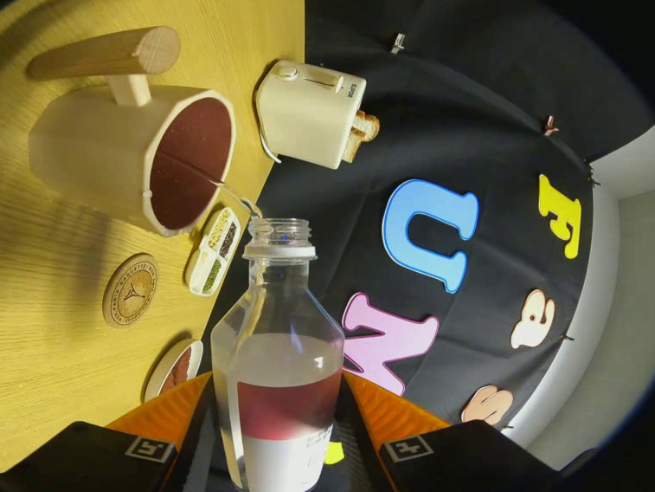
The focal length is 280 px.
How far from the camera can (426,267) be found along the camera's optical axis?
31.32 inches

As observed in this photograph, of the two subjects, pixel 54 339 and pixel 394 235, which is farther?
pixel 394 235

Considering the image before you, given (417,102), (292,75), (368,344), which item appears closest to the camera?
(292,75)

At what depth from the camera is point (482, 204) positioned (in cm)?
85.6

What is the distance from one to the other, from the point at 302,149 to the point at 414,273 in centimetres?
50.6

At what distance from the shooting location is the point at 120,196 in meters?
0.083

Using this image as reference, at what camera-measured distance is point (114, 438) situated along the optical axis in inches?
1.95

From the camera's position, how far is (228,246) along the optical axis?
0.452 m

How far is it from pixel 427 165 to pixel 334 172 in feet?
1.029

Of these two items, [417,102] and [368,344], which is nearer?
[368,344]

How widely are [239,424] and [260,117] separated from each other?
470 millimetres

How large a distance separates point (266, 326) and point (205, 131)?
114mm

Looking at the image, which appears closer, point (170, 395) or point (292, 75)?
point (170, 395)

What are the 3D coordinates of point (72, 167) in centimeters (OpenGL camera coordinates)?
(-10.7, 4.1, -8.0)

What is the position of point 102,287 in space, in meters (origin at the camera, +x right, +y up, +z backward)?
(-0.197, -0.041, -0.191)

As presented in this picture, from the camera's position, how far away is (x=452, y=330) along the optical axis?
2.572ft

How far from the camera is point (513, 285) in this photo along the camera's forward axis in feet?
2.743

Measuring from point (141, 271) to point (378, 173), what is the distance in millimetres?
725

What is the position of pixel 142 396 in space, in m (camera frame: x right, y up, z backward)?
(-0.239, -0.233, -0.268)

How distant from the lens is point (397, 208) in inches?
31.84

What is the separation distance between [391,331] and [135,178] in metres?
0.784

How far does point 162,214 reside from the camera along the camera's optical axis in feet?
0.365

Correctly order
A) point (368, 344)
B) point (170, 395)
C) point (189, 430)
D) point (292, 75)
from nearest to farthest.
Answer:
point (189, 430) → point (170, 395) → point (292, 75) → point (368, 344)
